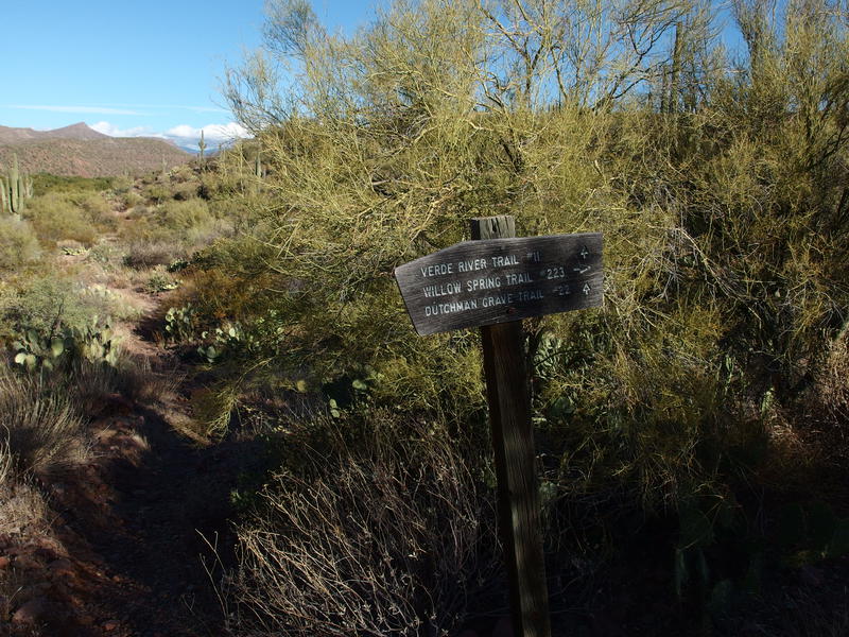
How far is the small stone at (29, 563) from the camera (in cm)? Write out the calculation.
Edge pixels: (13, 562), (42, 563)
True size ≈ 20.4 cm
Size in pixels = √((42 − 13)² + (563 − 562)²) = 29 px
Focal length ≈ 660 px
Distance from the camera = focal length × true size / size in pixels = 660 × 20.4 / 29 = 464.3 cm
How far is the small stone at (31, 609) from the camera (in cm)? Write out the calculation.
Edge pixels: (12, 620), (45, 604)
True size ≈ 23.2 cm
Size in pixels = √((45 − 12)² + (620 − 604)²) = 37 px
Distance from the camera = focal length × true size / size in pixels = 660 × 23.2 / 37 = 413.8 cm
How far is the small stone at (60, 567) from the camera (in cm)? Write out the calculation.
Edge pixels: (49, 567), (72, 567)
True size ≈ 16.7 cm
Size in pixels = 72 − 49 = 23 px
Distance from the camera = focal length × true size / size in pixels = 660 × 16.7 / 23 = 479.2 cm
